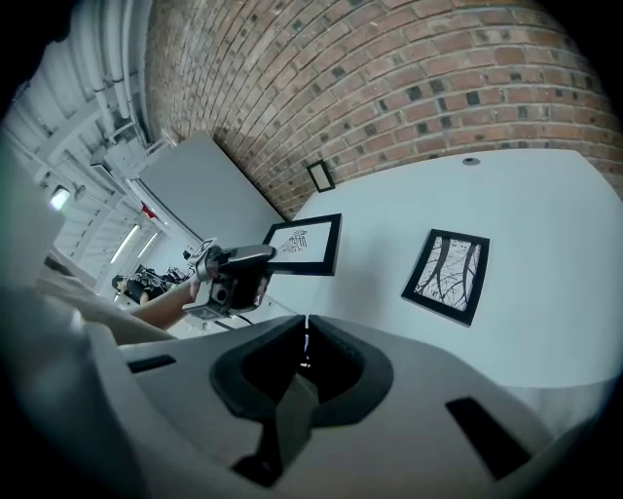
In this image, the depth of the small drawing at [304, 244] is roughly 234 mm.
The range from the camera to the surface at [292, 210] is 1080 mm.
From the viewpoint of this photo, the surface at [379, 165] is 532 mm away.
